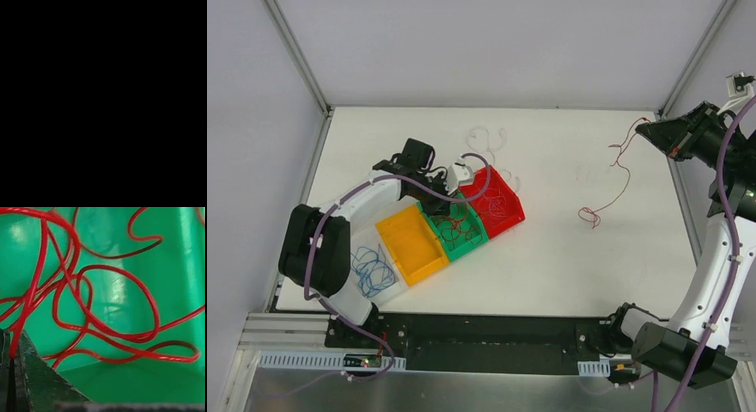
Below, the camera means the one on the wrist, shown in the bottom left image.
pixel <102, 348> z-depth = 22.2 cm
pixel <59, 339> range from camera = 21.5 cm
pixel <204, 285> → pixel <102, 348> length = 6.9 cm
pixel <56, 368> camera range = 21.7 cm
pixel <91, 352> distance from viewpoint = 22.1 cm
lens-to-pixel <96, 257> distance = 20.7 cm
